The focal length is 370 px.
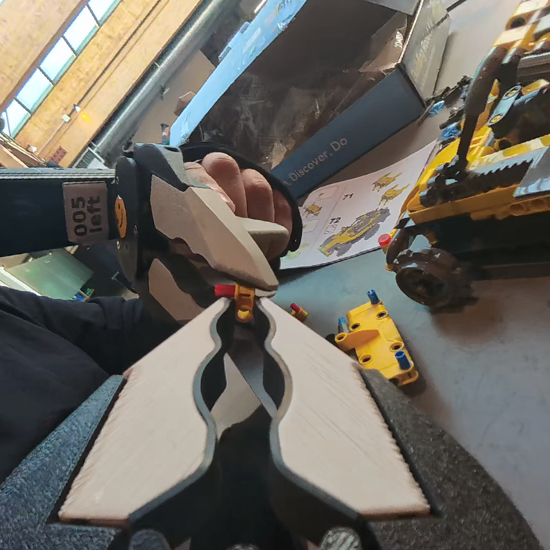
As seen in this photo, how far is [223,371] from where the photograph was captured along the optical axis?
0.10 metres

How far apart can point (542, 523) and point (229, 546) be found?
190 mm

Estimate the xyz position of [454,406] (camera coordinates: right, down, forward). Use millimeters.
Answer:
(79, 59, 164)

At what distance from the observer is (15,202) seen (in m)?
0.20

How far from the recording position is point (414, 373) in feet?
0.57

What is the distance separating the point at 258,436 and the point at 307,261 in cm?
17.6

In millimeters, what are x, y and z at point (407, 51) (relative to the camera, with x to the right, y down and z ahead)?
(131, -220, 435)

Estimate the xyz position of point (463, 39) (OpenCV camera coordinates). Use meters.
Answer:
(0.218, -0.269, 0.514)

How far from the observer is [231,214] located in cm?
16.5

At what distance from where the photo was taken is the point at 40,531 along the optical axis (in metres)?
0.05

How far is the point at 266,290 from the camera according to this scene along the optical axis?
14.3 cm

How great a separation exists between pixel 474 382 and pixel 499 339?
0.02 metres

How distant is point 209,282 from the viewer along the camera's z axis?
192mm

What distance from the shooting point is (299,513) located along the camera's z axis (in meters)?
0.07

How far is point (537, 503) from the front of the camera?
11.9 centimetres

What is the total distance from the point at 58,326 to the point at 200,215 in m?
0.34
